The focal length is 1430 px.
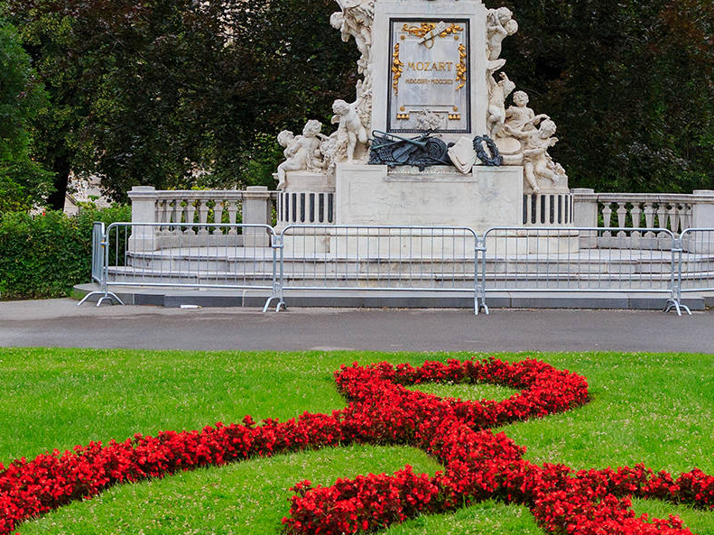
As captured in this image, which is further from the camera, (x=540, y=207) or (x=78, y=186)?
(x=78, y=186)

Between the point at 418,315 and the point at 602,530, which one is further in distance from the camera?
the point at 418,315

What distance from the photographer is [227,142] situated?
33.5 meters

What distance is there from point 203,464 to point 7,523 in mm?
1952

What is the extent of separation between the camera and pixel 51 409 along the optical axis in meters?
10.6

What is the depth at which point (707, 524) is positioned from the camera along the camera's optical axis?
7.33 m

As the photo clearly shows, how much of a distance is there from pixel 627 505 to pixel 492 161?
16.5 metres

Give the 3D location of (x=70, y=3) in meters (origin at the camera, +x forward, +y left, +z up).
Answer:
(31.43, 6.16, 5.70)

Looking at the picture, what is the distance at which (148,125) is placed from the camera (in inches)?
1303

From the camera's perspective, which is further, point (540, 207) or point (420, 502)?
point (540, 207)

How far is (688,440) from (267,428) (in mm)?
2802

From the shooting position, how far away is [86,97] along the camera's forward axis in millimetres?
41858

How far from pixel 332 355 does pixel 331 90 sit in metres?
18.7

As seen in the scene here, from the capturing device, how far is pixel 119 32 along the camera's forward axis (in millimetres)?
31332

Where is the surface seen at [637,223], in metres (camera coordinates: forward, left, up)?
(23.42, -4.65, 0.73)

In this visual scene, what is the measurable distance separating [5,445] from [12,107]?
73.8 ft

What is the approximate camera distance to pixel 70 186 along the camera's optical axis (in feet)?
157

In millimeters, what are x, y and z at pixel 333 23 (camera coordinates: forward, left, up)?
(25490, 398, 4323)

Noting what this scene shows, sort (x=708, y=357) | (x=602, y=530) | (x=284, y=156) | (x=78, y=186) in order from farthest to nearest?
(x=78, y=186) → (x=284, y=156) → (x=708, y=357) → (x=602, y=530)

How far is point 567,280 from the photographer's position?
67.6ft

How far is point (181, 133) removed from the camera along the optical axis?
110 feet

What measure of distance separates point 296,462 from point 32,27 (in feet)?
112

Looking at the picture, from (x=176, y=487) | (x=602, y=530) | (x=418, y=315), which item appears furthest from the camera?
(x=418, y=315)
